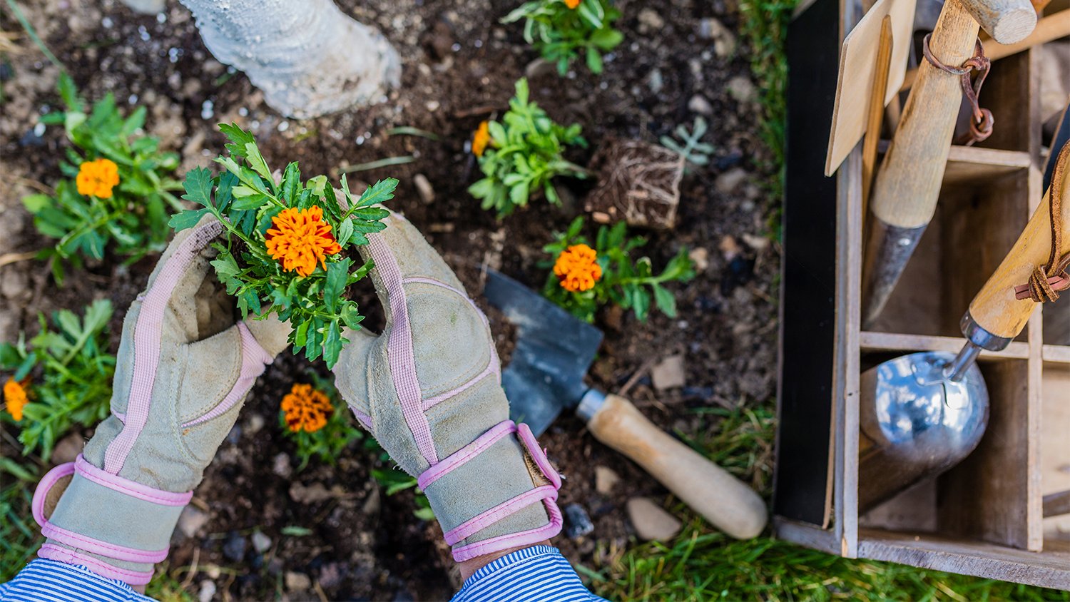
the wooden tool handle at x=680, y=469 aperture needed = 32 millimetres.
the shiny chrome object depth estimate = 589 millimetres.
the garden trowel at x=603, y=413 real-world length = 263 millimetres.
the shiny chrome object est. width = 81 millimetres.
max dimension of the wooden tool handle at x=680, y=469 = 145 millimetres.
